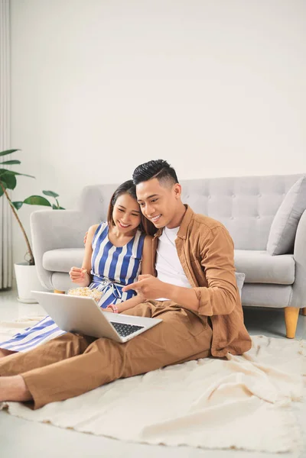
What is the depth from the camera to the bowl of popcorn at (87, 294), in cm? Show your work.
Opposite edges: (69, 289), (101, 297)
Actual span parallel to the image plane ~ 12.5 cm
Span in the image = sqrt((101 - 69)**2 + (297 - 289)**2) = 33 px
Focal length ~ 470 px
Depth = focal length * actual span / span in the image = 470 * 12.5 / 33 = 178.0 cm
